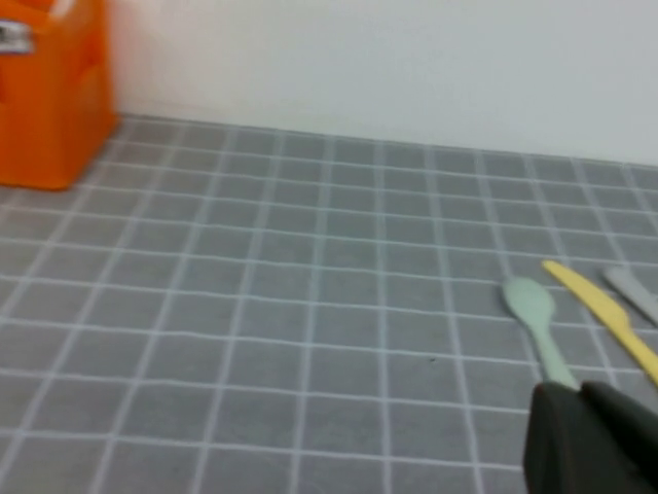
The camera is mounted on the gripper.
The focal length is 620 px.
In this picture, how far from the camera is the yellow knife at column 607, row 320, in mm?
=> Roughly 457 mm.
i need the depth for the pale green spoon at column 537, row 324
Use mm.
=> Close to 441 mm.
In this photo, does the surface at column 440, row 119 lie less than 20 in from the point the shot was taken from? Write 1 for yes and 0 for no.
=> 0
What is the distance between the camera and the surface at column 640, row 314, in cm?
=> I'd say 46.8 cm.
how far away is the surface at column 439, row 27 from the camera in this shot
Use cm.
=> That's 55.6 cm.
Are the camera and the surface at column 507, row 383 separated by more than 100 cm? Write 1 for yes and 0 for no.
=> 0
